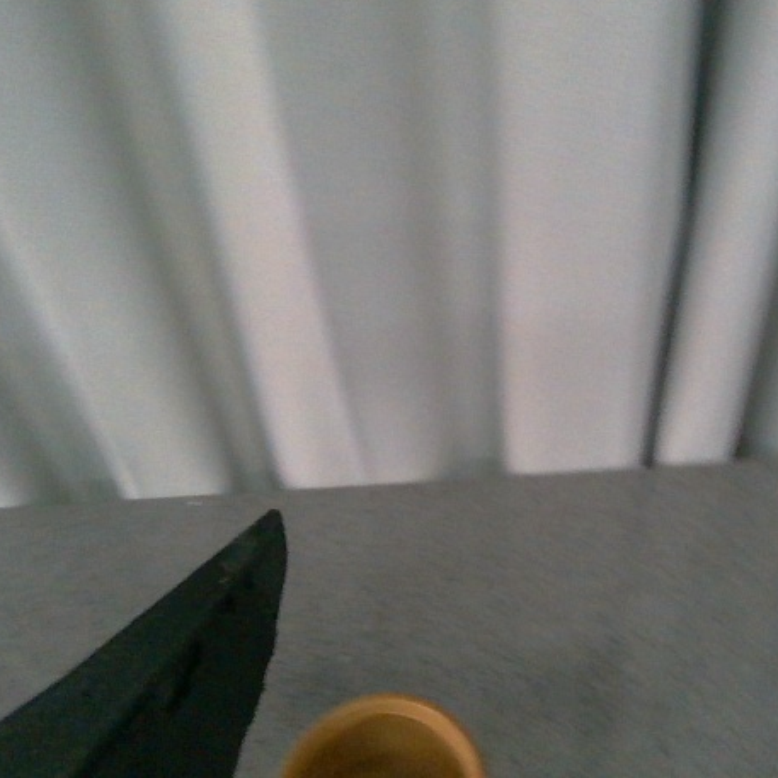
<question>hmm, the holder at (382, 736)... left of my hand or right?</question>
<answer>Left.</answer>
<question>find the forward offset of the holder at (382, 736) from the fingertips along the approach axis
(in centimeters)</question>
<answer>9 centimeters.</answer>
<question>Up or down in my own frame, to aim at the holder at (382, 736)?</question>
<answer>Down.</answer>
